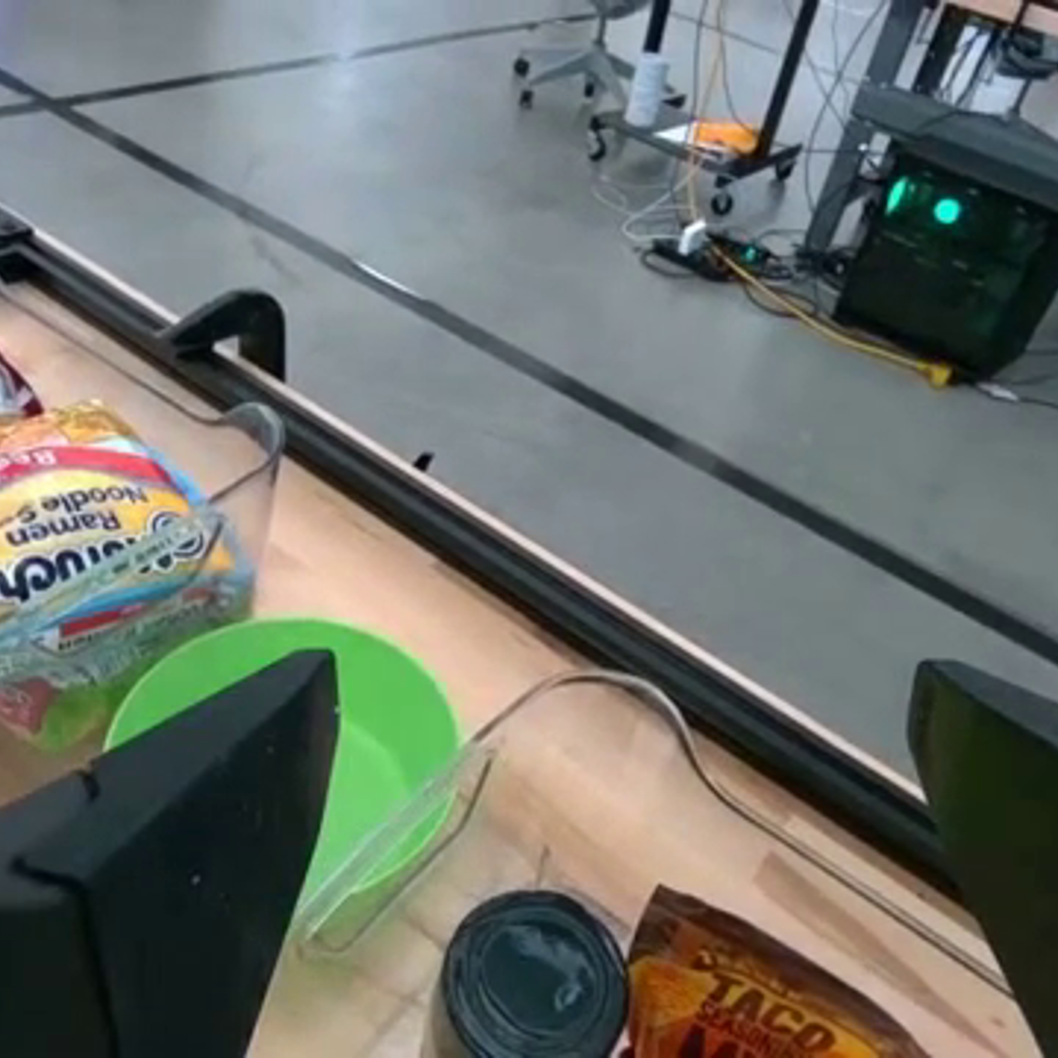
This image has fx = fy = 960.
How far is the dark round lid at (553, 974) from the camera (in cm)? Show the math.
Actual size ≈ 4.3 cm
Endpoints: (442, 974), (624, 974)
Apparent size = 624 - 442 = 182 px
Distance from the camera = focal length × actual size / apparent size = 960 × 4.3 / 182 = 22.7 cm
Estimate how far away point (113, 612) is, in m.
0.329
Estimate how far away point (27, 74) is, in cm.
329.2
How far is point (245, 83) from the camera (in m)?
3.524
